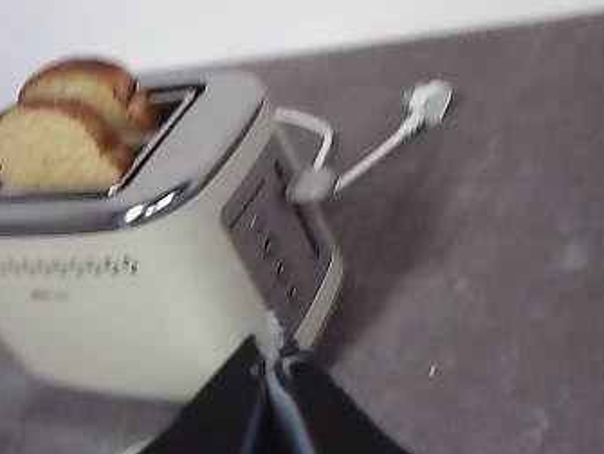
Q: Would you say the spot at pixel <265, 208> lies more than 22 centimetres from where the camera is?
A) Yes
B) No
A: A
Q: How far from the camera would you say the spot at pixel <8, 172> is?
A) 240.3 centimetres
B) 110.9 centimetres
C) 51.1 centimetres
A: C
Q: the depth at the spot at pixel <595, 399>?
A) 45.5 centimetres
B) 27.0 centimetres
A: A
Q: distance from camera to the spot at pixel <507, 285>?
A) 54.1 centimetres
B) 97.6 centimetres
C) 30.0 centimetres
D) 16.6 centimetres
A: A
